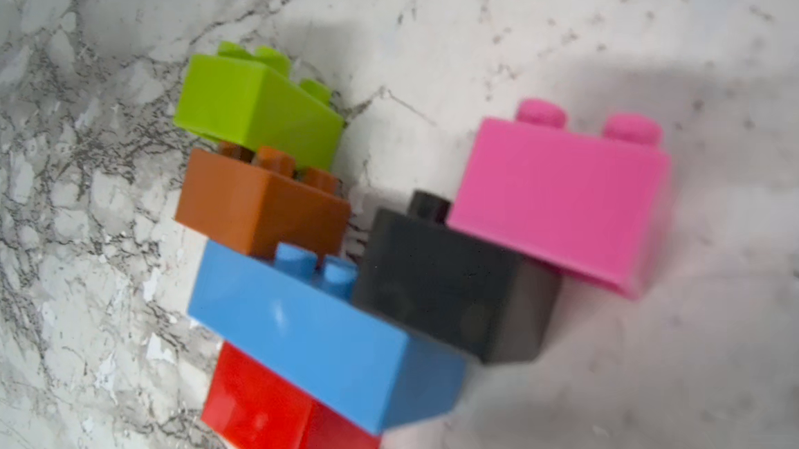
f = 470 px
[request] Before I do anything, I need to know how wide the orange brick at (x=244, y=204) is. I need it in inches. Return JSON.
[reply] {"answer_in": 1.0}
